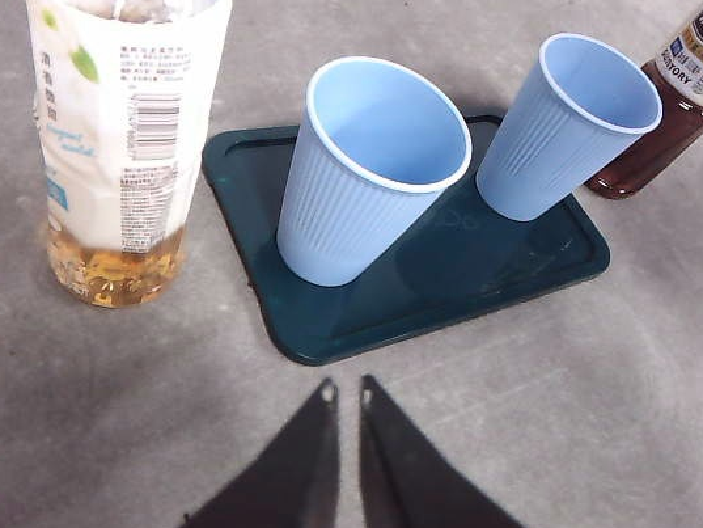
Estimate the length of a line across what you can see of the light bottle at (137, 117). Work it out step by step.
True span ≈ 5.8 cm
Opposite edges: (35, 124), (209, 113)
Span in pixels = sqrt((209 - 35)^2 + (124 - 113)^2) = 174 px
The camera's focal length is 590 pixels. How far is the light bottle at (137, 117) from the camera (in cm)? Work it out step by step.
Depth = focal length * true span / span in pixels = 590 * 5.8 / 174 = 19.7 cm
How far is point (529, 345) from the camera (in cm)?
37.9
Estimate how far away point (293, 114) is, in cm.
42.3
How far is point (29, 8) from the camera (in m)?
0.17
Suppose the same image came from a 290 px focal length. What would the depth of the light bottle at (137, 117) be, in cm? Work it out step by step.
Depth = focal length * true span / span in pixels = 290 * 5.8 / 174 = 9.7 cm
